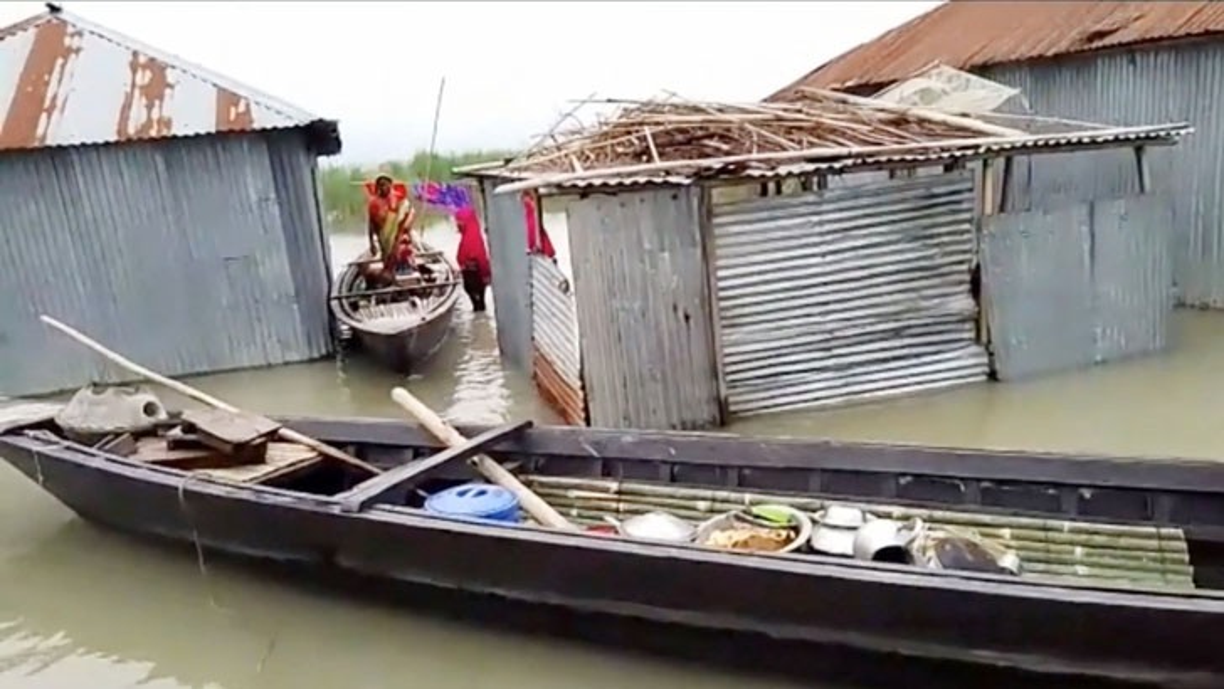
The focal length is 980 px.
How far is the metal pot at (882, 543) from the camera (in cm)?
451.6
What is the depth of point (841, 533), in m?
4.738
